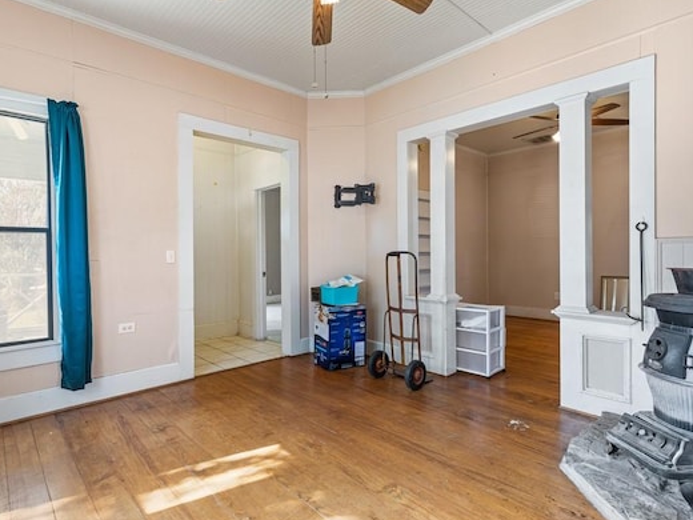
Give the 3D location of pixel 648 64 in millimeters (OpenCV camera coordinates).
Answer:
(2136, -1383, 2815)

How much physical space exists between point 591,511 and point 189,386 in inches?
131

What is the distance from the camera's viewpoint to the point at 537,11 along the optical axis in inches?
131

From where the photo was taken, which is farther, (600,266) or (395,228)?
(600,266)

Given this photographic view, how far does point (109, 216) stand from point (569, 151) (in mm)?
3964

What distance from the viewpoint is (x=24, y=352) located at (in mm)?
3060

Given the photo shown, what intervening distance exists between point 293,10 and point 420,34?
1200 mm

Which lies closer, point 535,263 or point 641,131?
point 641,131

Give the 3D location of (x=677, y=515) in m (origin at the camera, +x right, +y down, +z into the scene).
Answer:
(1.49, 1.15, 1.80)

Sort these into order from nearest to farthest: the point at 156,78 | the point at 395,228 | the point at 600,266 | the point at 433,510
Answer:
the point at 433,510
the point at 156,78
the point at 395,228
the point at 600,266

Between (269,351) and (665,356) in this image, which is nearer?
(665,356)

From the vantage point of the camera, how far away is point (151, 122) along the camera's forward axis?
3737 mm

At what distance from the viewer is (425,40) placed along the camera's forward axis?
3.80 metres

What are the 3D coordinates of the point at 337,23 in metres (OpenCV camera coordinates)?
(-0.08, -2.11, 3.51)

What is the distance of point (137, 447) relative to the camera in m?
2.61

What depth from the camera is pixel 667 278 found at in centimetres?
277

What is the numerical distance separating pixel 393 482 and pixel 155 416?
200 cm

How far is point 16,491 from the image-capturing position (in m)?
2.12

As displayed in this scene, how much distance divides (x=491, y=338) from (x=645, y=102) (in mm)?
2371

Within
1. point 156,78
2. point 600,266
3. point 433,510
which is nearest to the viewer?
point 433,510

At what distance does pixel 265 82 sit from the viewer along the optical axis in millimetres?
4570

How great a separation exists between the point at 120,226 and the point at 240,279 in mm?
2723

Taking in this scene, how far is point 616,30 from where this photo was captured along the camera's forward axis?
298 centimetres
